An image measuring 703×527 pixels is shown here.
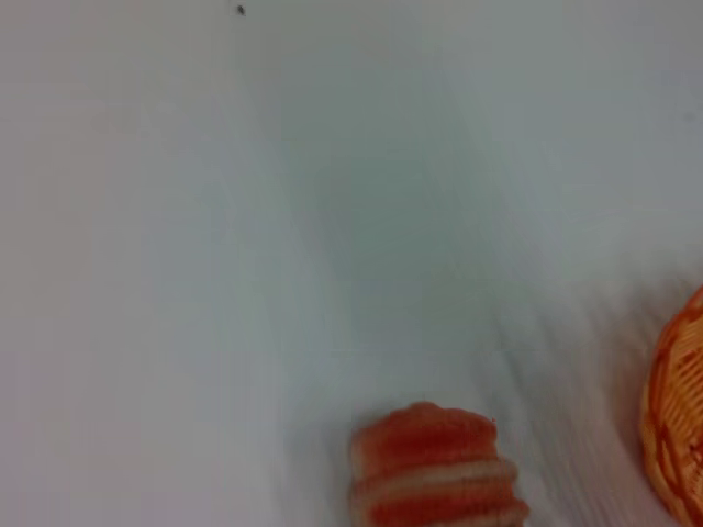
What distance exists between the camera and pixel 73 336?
0.230 metres

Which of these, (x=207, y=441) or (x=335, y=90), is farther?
(x=335, y=90)

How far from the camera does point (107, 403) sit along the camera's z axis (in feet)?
0.736

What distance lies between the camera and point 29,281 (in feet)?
0.761

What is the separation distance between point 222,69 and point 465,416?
183 millimetres

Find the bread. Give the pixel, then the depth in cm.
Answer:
(436, 468), 21.7 cm

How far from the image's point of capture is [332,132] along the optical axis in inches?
12.10

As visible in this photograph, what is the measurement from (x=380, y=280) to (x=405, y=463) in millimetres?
88

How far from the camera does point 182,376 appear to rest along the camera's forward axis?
237mm

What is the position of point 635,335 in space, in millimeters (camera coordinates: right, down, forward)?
(139, 33, 321)

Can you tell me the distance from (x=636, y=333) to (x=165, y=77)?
9.67 inches

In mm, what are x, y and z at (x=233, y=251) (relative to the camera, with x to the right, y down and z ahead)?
(-44, -6, 264)

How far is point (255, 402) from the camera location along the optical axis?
9.55 inches

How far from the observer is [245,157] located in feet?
0.935

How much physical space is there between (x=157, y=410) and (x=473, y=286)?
14.6cm

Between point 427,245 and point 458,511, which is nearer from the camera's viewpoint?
point 458,511

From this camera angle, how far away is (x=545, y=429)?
0.923 feet

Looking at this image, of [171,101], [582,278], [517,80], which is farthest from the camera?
[517,80]
